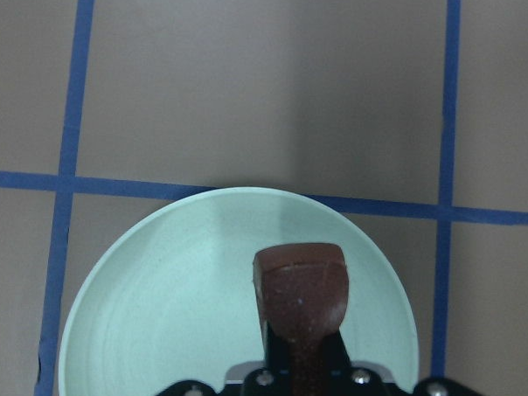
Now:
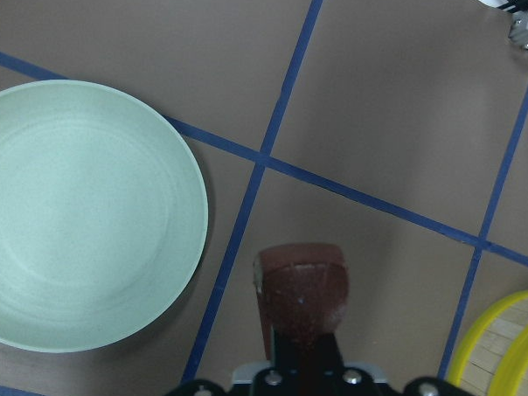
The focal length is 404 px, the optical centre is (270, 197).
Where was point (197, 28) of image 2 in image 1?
[319, 74]
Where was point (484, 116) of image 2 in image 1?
out of view
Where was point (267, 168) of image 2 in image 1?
[451, 224]
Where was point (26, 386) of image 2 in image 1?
out of view
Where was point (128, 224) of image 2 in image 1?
hidden
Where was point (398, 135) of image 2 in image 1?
out of view
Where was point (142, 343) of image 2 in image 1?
out of view
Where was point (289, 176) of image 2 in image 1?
[481, 225]
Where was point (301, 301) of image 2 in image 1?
moved
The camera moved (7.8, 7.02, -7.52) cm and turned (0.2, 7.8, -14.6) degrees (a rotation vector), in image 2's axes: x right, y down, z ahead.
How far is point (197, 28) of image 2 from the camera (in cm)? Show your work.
Same point in image 1: (319, 74)
Lens distortion: small
With the camera's turn undone = (319, 74) rotated by (-0.2, -7.8, 14.6) degrees = (293, 86)
Shift in x = 293 - 197 = 96 px
Pixels from centre = 293 - 270 = 23 px
Depth = (focal length × move right - pixels from centre × move ahead) / shift = (404 × 7.8 - 23 × (-7.52)) / 96 = (3151.2 - (-172.96)) / 96 = 3324.16 / 96 = 34.6 cm
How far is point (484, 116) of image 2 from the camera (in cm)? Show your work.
Same point in image 1: out of view, so can't triangulate
Depth ≈ 41.7 cm
